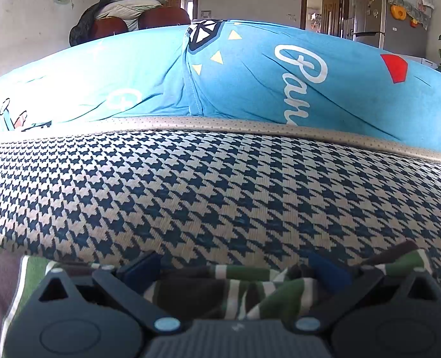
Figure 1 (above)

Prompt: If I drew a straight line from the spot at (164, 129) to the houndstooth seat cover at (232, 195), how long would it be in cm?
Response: Just about 19.1 cm.

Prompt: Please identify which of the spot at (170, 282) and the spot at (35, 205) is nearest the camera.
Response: It looks like the spot at (170, 282) is nearer.

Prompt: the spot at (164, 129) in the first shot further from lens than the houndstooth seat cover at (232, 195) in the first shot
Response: yep

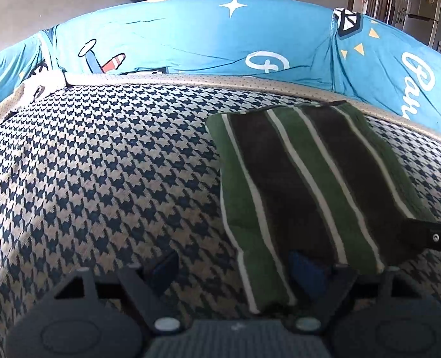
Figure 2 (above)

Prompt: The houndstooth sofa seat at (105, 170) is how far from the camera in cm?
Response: Its depth is about 23.5 cm.

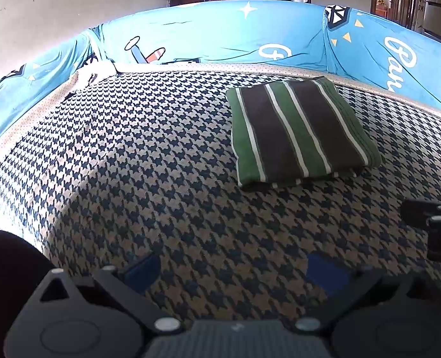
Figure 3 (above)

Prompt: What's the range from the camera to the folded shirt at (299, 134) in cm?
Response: The depth is 27.1 cm.

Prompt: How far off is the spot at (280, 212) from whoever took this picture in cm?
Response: Close to 23.5 cm.

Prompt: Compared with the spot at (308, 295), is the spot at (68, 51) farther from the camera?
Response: yep

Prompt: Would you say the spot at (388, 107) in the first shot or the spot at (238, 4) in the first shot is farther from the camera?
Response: the spot at (238, 4) in the first shot

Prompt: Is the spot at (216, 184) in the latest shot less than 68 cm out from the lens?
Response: yep

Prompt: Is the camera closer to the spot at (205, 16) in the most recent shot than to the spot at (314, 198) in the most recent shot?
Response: nope

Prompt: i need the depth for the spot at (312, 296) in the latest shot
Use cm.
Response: I'd say 17.0 cm.

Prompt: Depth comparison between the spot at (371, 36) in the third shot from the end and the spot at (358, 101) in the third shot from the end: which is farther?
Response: The spot at (371, 36) in the third shot from the end.

